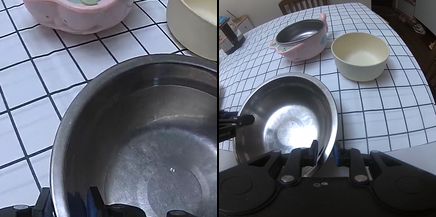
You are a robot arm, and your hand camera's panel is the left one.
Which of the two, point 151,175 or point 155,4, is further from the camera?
point 155,4

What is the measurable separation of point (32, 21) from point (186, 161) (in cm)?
21.7

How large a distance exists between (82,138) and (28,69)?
0.379 feet

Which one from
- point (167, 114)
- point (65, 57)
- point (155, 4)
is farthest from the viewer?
point (155, 4)

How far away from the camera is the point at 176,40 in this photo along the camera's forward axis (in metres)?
0.30

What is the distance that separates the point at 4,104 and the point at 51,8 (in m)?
0.09

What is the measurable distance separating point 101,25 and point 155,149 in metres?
0.12

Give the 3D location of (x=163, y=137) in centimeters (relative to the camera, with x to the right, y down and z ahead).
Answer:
(4.3, 2.2, 20.5)

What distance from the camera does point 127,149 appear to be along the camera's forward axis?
0.19m

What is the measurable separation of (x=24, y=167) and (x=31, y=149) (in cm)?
1.6

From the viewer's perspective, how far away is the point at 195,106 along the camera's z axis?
0.21 metres

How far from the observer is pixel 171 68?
0.647 feet

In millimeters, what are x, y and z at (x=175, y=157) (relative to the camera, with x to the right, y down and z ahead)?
(52, 36, 200)

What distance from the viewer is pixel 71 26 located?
237 mm

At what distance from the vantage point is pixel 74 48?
268mm

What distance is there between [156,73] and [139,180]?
0.256 feet

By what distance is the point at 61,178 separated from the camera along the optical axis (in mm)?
139

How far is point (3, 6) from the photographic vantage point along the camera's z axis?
0.969 feet

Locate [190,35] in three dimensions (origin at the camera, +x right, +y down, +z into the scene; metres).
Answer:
(0.086, -0.076, 0.265)

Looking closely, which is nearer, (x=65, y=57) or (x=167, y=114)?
(x=167, y=114)

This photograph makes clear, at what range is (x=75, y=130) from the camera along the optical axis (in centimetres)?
15.9

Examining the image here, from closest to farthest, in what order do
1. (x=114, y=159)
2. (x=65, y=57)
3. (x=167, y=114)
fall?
(x=114, y=159) → (x=167, y=114) → (x=65, y=57)

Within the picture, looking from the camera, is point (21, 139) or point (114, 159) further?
point (21, 139)
